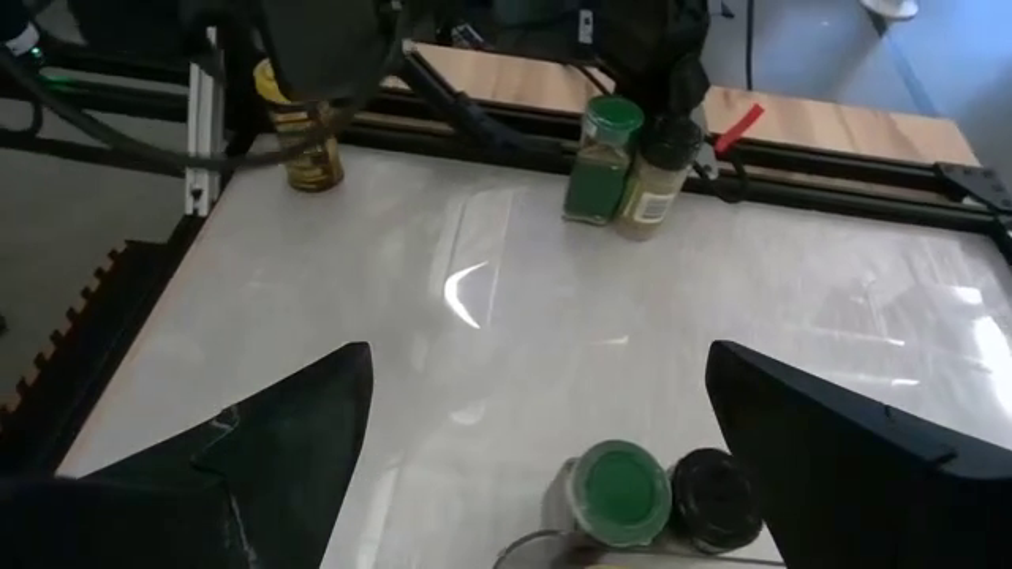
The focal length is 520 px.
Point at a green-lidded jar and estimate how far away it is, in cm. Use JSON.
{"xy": [612, 117], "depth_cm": 38.7}
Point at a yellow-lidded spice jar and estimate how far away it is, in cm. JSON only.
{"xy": [313, 168], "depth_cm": 43.4}
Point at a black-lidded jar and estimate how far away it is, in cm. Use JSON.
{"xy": [715, 522], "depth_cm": 22.9}
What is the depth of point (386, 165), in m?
0.49
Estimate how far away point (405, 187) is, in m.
0.47
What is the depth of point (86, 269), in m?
1.34
